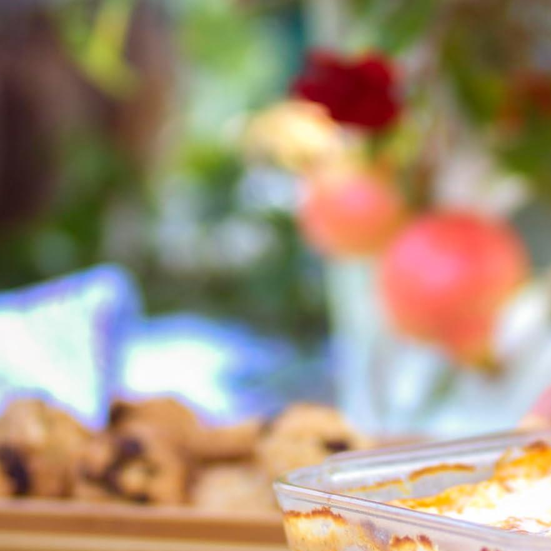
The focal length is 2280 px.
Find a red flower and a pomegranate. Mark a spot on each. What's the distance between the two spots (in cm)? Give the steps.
Red flower: pixel (350, 88), depth: about 113.5 cm
Pomegranate: pixel (451, 280), depth: about 124.0 cm
Difference across the image: about 10.1 cm
Depth difference = 124.0 - 113.5 = 10.5 cm
Total distance = sqrt(difference across the image^2 + depth difference^2) = sqrt(10.1^2 + 10.5^2) = 14.6 cm
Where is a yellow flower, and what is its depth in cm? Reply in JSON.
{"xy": [295, 135], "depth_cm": 142.1}
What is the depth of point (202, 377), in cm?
173.3
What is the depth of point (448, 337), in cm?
127.9
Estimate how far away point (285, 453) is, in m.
0.996
